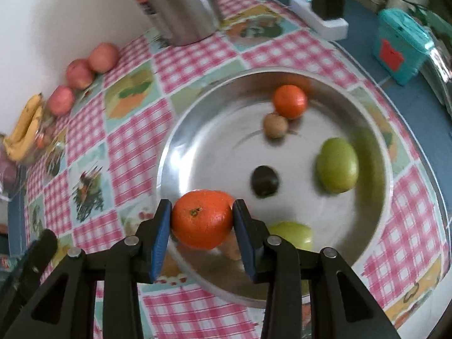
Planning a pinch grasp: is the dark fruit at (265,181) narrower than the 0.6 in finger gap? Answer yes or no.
no
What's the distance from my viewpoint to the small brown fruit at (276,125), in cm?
17.7
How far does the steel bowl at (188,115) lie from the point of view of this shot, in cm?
20.7
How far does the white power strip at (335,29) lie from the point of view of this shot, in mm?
183
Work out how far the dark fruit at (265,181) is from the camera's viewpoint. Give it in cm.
16.3
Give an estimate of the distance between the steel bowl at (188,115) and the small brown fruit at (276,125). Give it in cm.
9.3
